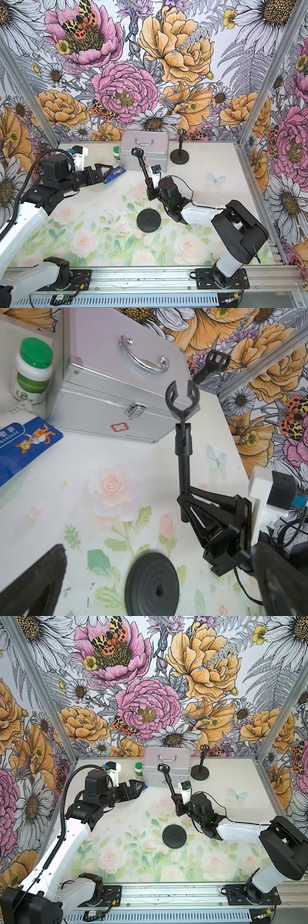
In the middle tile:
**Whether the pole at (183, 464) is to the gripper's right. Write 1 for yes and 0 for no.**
1

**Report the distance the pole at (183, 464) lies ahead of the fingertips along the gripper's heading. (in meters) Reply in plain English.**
Looking down the gripper's axis, the fingertips are behind the pole at (183, 464) by 0.182 meters.

